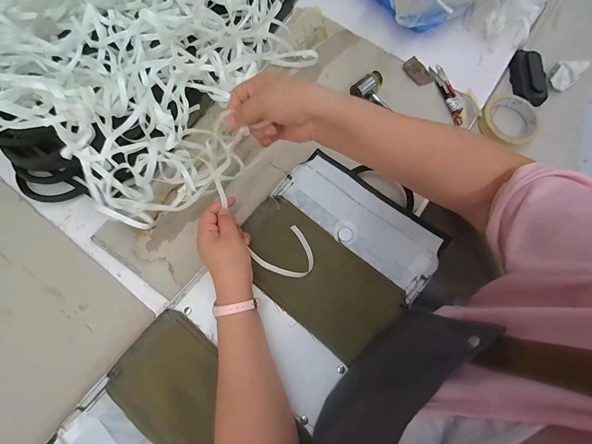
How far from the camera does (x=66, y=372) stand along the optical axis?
1.212 ft

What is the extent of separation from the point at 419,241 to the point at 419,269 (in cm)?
3.8

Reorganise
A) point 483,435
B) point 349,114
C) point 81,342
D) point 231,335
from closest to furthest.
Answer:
point 483,435, point 349,114, point 231,335, point 81,342

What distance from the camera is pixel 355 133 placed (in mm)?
297

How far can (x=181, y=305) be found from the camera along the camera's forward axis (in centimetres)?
39.2

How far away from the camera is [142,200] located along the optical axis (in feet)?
1.213

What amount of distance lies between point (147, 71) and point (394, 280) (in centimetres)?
44.6

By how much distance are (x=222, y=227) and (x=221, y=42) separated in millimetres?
311

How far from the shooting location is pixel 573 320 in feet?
0.653

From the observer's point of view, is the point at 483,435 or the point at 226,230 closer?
the point at 483,435

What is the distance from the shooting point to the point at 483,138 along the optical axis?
12.07 inches

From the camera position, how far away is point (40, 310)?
0.395 m

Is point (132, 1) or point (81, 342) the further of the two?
point (132, 1)

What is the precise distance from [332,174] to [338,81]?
7.27 inches

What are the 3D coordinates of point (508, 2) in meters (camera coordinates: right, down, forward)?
(0.358, -0.370, 0.492)

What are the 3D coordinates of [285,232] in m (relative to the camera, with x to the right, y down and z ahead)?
(-0.015, 0.015, 0.418)

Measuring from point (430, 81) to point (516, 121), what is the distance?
0.566 ft

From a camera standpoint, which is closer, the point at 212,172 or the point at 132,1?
the point at 212,172

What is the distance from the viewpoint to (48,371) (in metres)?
0.370

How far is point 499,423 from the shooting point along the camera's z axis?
0.202 metres

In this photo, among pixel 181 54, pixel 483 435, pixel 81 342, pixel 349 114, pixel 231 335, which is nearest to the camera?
pixel 483 435

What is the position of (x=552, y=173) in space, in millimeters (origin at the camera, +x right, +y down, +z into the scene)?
(238, -45, 271)

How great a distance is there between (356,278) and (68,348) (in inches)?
15.24
